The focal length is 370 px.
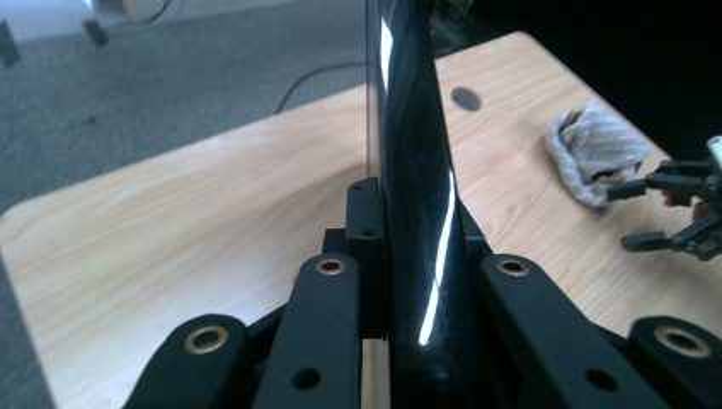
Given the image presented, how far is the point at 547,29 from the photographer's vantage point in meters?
1.284

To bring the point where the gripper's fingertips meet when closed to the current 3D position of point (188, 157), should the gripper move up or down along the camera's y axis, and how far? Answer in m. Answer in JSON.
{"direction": "up", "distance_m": 0.055}

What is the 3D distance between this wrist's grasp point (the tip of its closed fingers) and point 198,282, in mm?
268

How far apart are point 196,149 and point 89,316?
18.4 centimetres

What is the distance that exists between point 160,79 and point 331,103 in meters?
1.041

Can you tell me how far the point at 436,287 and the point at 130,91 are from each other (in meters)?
1.402

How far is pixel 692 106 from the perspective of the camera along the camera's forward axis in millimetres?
1057

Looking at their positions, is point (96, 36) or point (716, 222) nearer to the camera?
point (716, 222)

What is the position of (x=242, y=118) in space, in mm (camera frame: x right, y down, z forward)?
(-392, -287, 1241)

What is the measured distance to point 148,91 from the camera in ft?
3.952

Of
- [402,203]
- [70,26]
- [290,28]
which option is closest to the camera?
[402,203]

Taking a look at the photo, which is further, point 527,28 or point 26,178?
point 527,28

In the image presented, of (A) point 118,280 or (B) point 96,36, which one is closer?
(A) point 118,280

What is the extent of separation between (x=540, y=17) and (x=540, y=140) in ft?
3.331

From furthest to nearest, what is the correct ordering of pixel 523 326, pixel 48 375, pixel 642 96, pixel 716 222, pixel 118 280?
pixel 642 96
pixel 716 222
pixel 118 280
pixel 48 375
pixel 523 326

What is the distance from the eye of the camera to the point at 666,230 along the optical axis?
1.628 ft

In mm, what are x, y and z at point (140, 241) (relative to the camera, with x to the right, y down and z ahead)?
(-196, 34, 330)

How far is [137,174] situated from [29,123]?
1017mm

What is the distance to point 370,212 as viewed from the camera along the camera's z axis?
0.312 feet

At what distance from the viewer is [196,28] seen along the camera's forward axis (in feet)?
4.624

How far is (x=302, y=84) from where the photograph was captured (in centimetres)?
138.9

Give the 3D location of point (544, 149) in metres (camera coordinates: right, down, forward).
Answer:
(0.264, -0.078, 0.523)

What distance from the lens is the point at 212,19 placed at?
57.33 inches

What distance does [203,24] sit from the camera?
1429 millimetres

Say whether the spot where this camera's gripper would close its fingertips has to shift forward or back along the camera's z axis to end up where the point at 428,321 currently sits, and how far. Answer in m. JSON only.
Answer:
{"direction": "back", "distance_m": 0.043}

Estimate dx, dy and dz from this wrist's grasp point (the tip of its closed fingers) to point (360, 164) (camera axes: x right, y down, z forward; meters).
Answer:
(-0.009, -0.052, 0.319)

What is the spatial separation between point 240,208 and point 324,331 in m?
0.331
